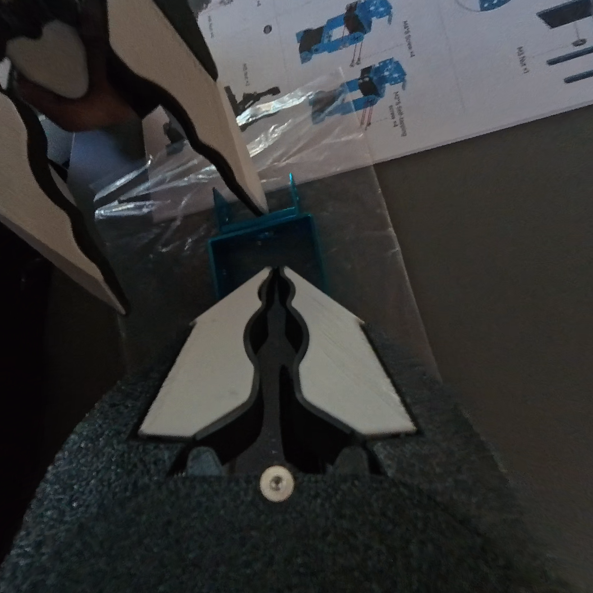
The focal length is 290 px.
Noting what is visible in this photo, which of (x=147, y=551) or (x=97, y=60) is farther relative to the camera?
(x=97, y=60)

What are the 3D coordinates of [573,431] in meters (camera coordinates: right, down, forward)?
(0.123, 0.061, 0.137)

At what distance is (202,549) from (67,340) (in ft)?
0.67

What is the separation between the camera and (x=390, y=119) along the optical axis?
0.16 m

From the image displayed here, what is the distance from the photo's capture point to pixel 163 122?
18.7cm

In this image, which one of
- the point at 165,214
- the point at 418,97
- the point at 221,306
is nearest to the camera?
the point at 221,306

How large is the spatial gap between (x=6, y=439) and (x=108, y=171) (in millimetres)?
185

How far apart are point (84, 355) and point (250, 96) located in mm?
199

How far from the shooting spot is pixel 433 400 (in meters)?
0.07

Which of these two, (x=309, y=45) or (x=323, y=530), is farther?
(x=309, y=45)

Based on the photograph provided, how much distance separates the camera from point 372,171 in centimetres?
16.1

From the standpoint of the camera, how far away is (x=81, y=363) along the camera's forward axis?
0.19 meters

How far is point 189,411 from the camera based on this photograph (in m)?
0.07

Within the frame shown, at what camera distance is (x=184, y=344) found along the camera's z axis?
0.09 meters

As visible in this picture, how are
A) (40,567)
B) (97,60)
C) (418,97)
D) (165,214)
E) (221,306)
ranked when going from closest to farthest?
(40,567), (221,306), (97,60), (418,97), (165,214)

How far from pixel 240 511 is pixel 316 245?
0.379ft

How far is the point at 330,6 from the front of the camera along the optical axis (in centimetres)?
17.2

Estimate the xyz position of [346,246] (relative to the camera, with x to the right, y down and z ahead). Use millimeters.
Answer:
(27, -27, 161)

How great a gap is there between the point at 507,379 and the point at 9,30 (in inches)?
9.71

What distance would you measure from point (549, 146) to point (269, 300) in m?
0.15

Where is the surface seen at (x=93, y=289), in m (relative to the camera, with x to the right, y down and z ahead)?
(-0.093, -0.003, 0.127)

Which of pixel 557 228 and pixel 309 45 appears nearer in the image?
pixel 557 228

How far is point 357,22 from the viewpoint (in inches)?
6.63
